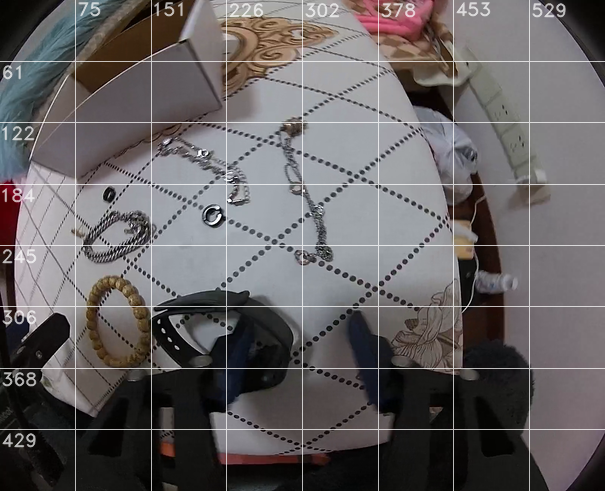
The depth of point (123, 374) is 12.7 cm.
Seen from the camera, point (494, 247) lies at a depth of 46.9 cm.
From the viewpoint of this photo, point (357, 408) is 11.9 cm away.
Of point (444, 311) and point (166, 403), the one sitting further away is point (444, 311).
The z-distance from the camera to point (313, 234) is 13.0 cm.
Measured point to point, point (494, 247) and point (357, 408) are 61.3 cm apart.
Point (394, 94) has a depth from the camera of 13.6 cm.
